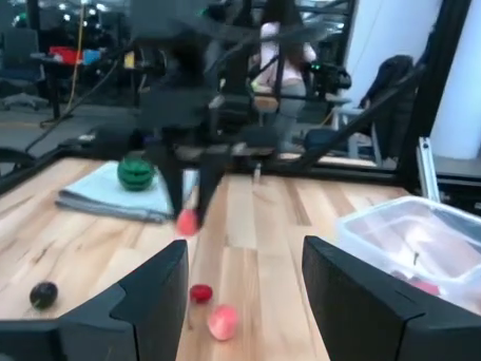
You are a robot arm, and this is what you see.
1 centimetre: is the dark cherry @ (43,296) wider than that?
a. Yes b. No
a. Yes
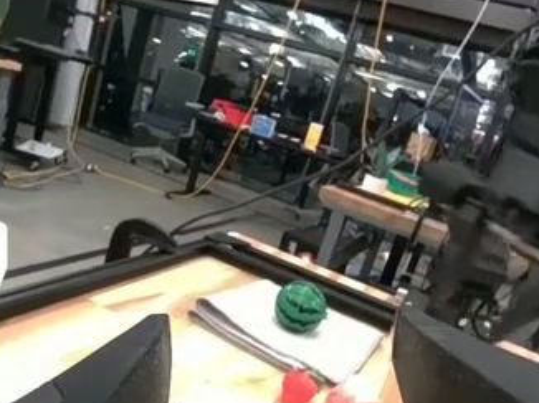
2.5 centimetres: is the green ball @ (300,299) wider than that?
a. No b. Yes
b. Yes
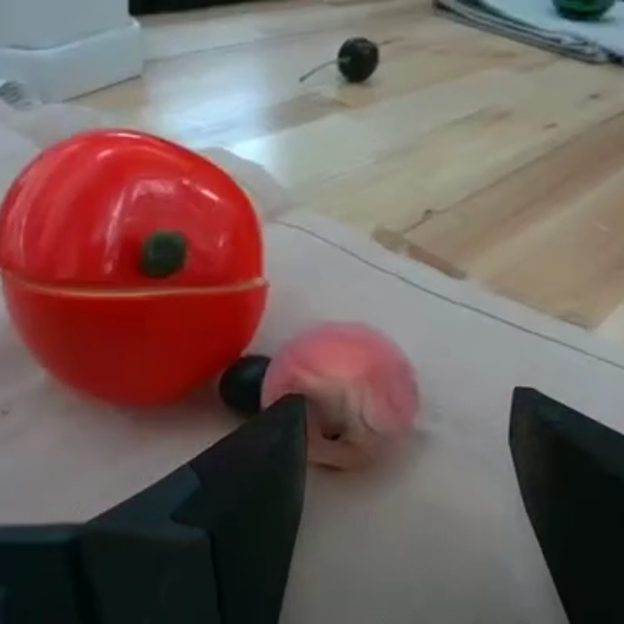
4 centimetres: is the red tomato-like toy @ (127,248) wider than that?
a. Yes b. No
a. Yes
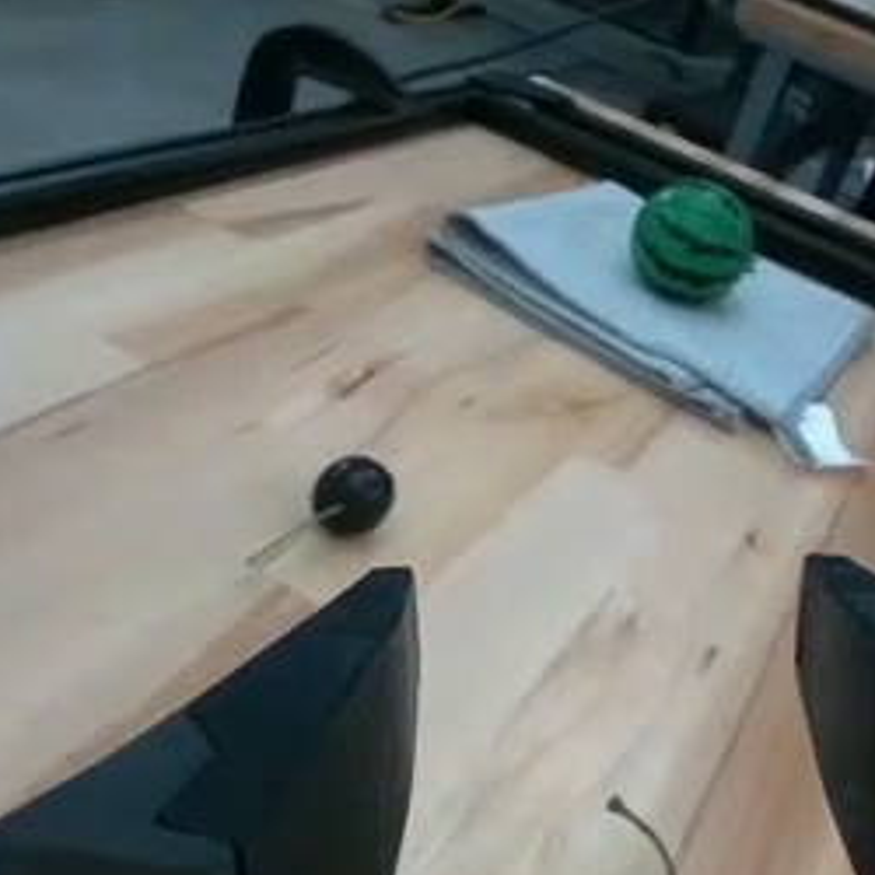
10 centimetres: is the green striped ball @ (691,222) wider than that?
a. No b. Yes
a. No
